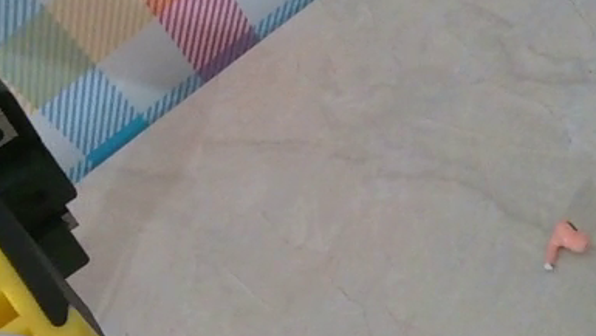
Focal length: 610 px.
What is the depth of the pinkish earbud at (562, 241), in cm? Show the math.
Actual size ≈ 2.3 cm
Endpoints: (545, 251), (580, 232)
Apparent size = √((580 − 545)² + (251 − 232)²) = 40 px
Distance from the camera = focal length × actual size / apparent size = 610 × 2.3 / 40 = 35.1 cm
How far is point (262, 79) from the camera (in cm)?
64.5
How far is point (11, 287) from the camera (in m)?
0.135
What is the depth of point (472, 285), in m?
0.393
